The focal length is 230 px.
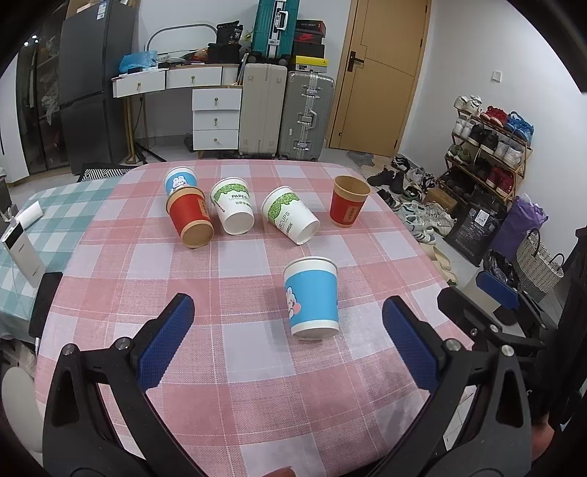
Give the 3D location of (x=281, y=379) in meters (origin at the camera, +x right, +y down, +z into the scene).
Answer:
(-0.007, 0.164, 0.213)

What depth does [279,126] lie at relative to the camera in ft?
5.379

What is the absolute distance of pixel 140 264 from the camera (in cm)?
30.2

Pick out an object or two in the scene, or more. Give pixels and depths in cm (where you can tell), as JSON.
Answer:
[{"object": "pink checked tablecloth", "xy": [241, 367], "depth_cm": 21.9}, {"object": "power bank", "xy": [22, 253]}, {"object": "red cup", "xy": [191, 217], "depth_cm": 32.6}]

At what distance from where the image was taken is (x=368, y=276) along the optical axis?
13.80 inches

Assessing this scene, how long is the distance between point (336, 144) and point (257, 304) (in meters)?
2.568

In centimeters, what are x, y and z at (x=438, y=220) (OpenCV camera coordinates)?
(108.4, -8.2, 136.9)

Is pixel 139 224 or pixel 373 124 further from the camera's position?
pixel 373 124

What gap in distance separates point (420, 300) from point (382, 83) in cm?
276.2

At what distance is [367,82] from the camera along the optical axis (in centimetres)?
206.5

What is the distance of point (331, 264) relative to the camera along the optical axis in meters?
0.275

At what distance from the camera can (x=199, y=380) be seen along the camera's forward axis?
19.6 centimetres

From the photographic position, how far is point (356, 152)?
2552 mm

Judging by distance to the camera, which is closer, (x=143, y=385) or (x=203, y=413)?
(x=143, y=385)

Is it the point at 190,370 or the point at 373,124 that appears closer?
the point at 190,370

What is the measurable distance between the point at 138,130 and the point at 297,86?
160.9cm

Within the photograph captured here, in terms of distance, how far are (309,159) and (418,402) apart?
1.862m

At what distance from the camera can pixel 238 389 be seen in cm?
19.7
